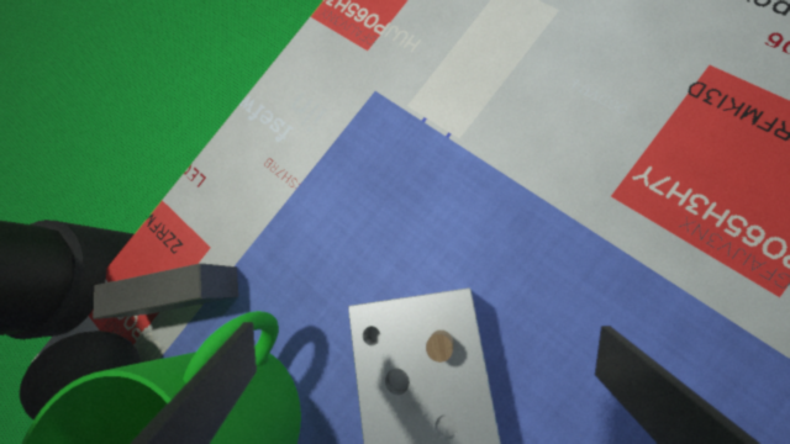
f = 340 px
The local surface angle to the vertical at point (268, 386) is 2 deg.
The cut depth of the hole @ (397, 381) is 0.009 m.
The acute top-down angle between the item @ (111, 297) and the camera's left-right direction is 10 deg.
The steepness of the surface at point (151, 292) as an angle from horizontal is 0 deg.
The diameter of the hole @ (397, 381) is 0.012 m.
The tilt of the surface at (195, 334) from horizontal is 0 deg.
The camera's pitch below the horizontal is 74 deg.
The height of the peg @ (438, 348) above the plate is 0.017 m.
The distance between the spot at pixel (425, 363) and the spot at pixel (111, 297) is 0.203 m.
